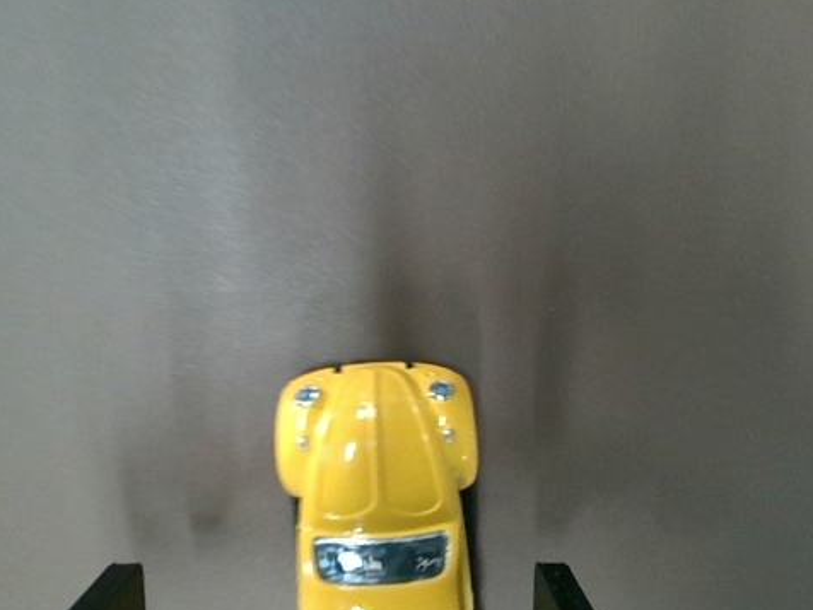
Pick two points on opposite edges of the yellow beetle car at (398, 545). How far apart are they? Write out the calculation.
Actual size ≈ 3.7 cm
Endpoints: (298, 548), (465, 544)
Size in pixels = √((465 − 298)² + (548 − 544)²) = 167 px
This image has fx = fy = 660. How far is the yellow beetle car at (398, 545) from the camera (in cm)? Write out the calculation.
Distance = focal length × actual size ÷ size in pixels = 660 × 3.7 ÷ 167 = 14.6 cm
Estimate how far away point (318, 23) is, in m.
0.153
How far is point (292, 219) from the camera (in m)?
0.160
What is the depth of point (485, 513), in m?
0.172
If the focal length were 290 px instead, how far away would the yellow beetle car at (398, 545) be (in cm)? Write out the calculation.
Distance = focal length × actual size ÷ size in pixels = 290 × 3.7 ÷ 167 = 6.4 cm
